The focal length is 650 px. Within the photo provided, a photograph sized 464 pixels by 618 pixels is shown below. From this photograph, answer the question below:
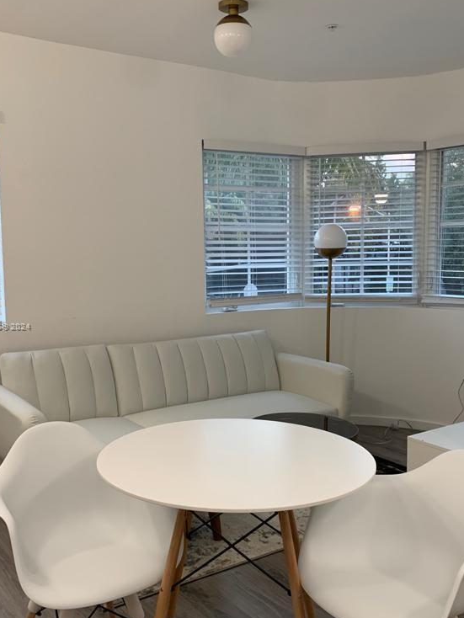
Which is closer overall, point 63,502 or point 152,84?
point 63,502

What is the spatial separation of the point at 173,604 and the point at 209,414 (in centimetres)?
140

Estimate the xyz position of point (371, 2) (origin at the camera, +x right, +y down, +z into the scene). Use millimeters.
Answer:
(701, -1538, 3312)

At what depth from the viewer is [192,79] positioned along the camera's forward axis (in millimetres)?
4377

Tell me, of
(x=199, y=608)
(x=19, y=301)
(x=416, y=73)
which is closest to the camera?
(x=199, y=608)

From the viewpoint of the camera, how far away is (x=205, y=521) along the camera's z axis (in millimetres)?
3099

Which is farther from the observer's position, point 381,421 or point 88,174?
point 381,421

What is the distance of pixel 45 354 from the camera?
3.70 meters

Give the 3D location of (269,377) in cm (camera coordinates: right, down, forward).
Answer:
(26, 47, 439)

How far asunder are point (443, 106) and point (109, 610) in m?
3.93

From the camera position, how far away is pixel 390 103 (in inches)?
188

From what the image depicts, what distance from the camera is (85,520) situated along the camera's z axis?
7.13ft

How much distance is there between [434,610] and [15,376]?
8.43ft

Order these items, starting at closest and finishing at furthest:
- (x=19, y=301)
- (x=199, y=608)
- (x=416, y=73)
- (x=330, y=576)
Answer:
(x=330, y=576)
(x=199, y=608)
(x=19, y=301)
(x=416, y=73)

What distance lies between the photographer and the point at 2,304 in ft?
12.6

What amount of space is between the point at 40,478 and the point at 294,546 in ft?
2.76

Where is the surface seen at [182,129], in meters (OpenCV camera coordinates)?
(-0.33, -1.20, 4.37)

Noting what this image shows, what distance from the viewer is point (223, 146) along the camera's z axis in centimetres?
452

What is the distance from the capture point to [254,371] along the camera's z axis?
4320mm

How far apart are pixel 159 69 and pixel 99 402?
2.17 meters

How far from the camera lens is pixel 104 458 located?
6.77 ft

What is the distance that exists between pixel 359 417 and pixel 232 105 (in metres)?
2.50

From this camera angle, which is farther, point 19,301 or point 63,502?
point 19,301
